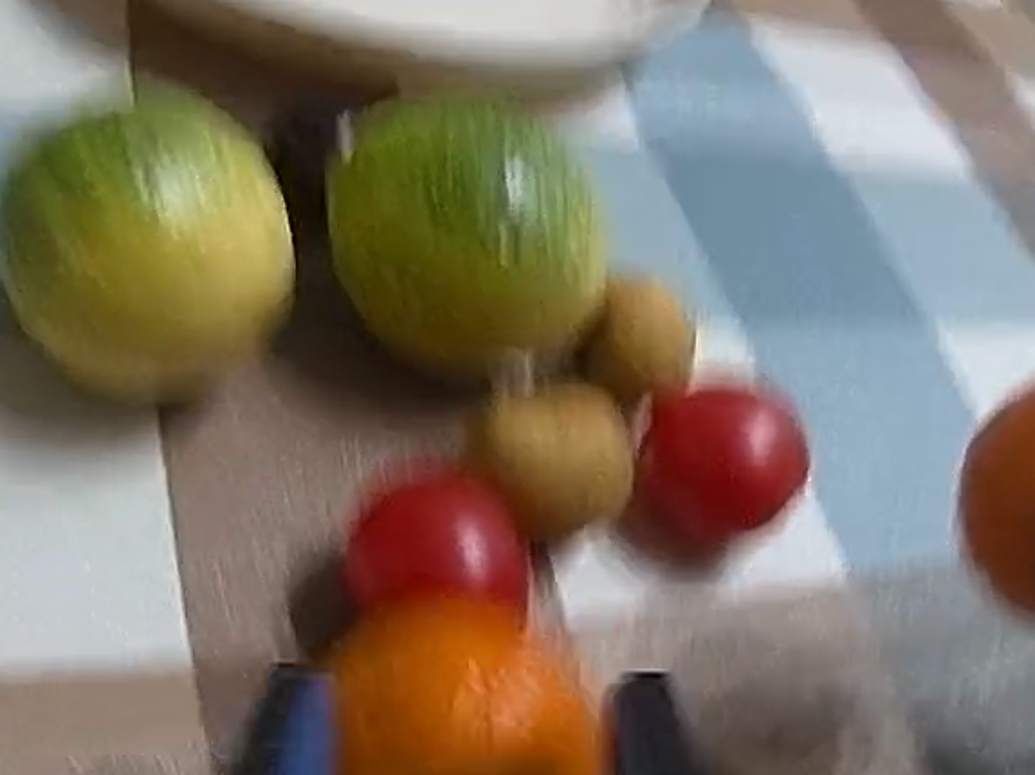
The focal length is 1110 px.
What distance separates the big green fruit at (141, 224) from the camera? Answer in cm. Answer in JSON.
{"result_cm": 15.9}
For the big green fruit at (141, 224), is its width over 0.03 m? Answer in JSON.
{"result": true}
